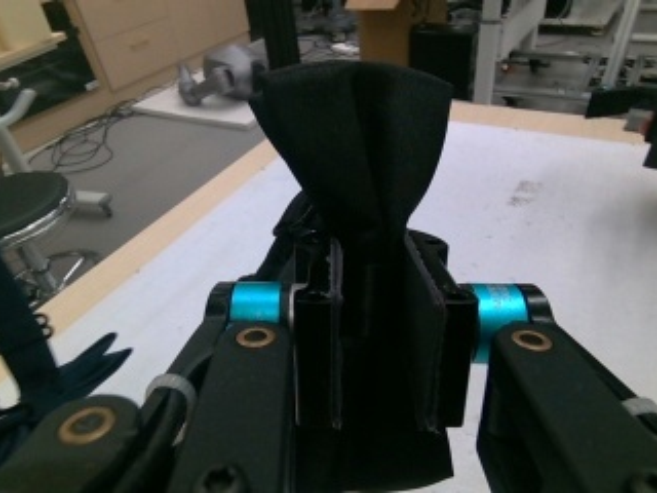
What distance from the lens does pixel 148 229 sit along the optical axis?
50.9cm

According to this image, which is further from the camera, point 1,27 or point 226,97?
point 226,97

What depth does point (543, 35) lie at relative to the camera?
9.315 ft

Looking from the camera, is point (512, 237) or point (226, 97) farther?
point (226, 97)

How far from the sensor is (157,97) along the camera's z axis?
8.747 ft

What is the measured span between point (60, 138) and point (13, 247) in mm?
1763

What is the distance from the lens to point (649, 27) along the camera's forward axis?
2.740 meters

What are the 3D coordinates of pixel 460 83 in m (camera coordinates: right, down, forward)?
(0.626, -0.773, 2.107)

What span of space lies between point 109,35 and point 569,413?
3.055 meters

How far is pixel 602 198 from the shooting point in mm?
436

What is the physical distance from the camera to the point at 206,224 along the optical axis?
1.530 feet

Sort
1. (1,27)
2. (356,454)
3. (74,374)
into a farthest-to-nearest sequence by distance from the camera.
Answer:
(1,27)
(74,374)
(356,454)

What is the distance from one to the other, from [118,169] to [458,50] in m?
1.657

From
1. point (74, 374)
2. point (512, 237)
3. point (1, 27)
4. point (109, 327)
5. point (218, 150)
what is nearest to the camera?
point (74, 374)

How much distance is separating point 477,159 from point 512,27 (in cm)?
196.3

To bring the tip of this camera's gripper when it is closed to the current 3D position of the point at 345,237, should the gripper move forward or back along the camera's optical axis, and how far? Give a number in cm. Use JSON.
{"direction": "back", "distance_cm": 3.0}

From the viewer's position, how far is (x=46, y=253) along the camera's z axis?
5.176 feet

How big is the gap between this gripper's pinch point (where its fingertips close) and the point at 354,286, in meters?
0.028

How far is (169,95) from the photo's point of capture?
266.4cm

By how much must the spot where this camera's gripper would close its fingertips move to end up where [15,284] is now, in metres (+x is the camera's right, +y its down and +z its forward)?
(-0.129, 0.007, 0.056)

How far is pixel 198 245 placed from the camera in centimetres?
44.1

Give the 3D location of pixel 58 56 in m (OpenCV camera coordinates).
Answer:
(-1.452, -1.022, 2.367)

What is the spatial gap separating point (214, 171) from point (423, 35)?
115.8 centimetres

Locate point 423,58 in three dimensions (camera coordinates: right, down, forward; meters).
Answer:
(0.458, -0.902, 2.136)

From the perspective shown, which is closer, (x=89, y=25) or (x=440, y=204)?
(x=440, y=204)

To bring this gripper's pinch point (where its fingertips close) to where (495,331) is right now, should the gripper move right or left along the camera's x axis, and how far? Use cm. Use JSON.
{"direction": "right", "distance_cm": 1.7}
